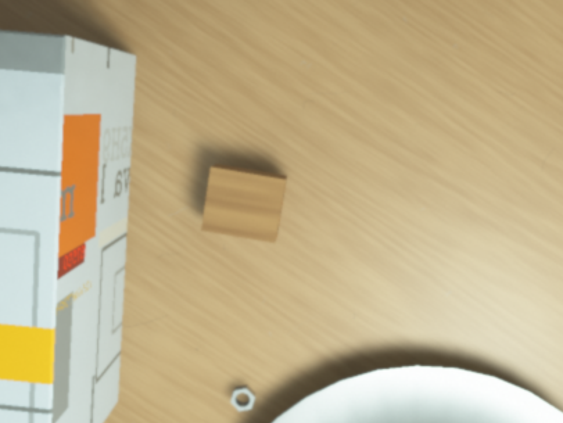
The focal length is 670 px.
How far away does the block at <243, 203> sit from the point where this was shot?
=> about 27.6 centimetres
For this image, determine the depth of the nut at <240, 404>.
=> about 30.4 centimetres
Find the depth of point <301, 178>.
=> about 29.0 centimetres
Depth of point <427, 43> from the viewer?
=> about 27.8 centimetres
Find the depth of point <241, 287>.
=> about 29.8 centimetres
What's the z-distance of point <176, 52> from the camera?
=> about 28.4 centimetres
